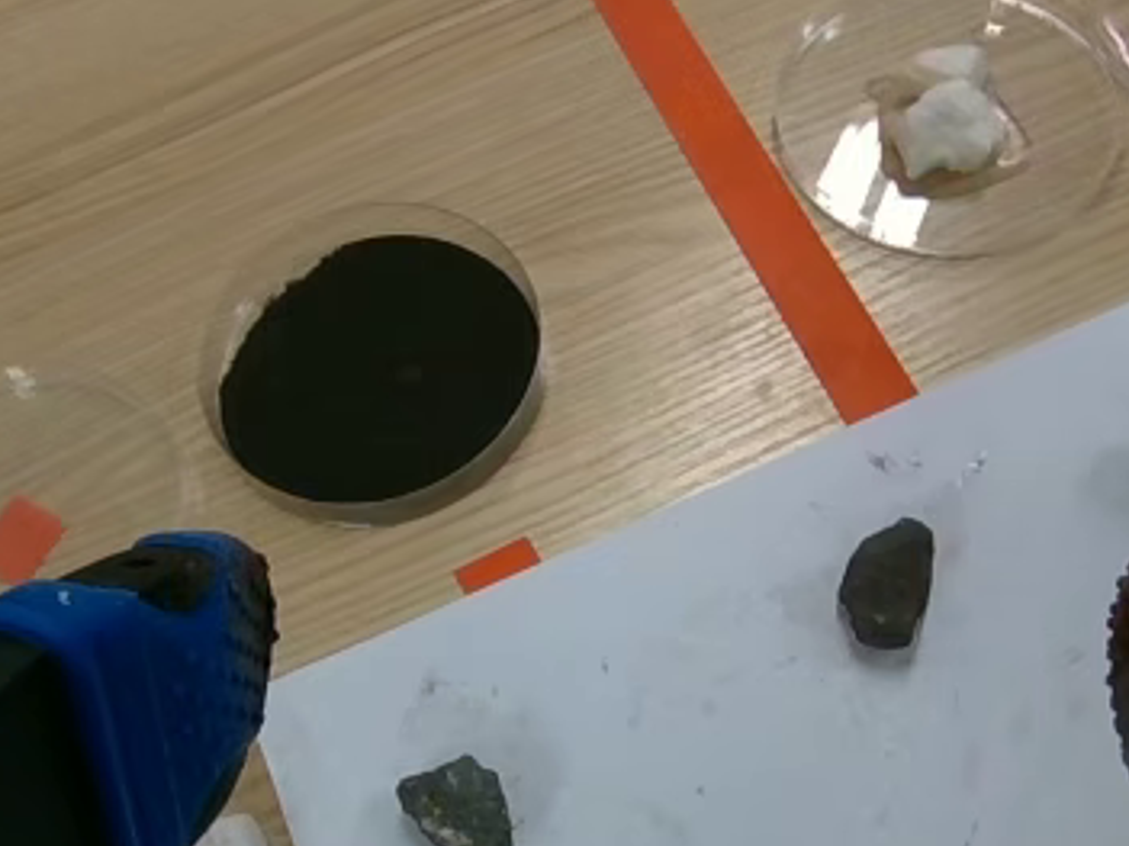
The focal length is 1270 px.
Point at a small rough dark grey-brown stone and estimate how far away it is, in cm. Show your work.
Pixel: (458, 805)
Edges: (424, 833), (502, 803)
Size in pixels = √((502 - 424)² + (833 - 803)²) = 84 px
True size ≈ 1.7 cm
Depth = focal length · true size / size in pixels = 1270 · 1.7 / 84 = 25.7 cm
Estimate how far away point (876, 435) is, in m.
0.306
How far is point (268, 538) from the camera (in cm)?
31.3
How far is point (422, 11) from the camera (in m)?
0.372
